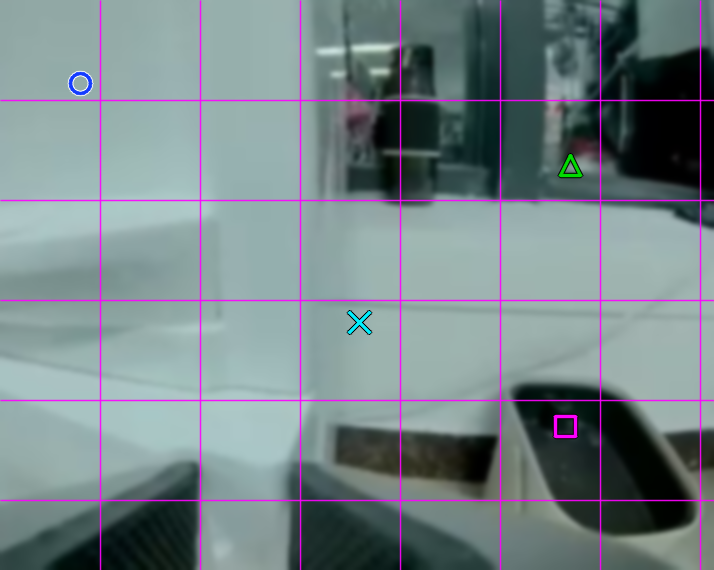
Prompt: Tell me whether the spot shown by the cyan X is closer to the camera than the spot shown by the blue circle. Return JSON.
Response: {"value": false}

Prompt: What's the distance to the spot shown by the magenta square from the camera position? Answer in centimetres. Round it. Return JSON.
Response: {"value_cm": 47}

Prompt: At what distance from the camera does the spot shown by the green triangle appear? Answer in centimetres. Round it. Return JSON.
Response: {"value_cm": 72}

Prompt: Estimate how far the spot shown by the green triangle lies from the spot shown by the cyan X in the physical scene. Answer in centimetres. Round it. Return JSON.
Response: {"value_cm": 57}

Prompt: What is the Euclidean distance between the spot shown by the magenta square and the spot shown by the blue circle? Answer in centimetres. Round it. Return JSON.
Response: {"value_cm": 59}

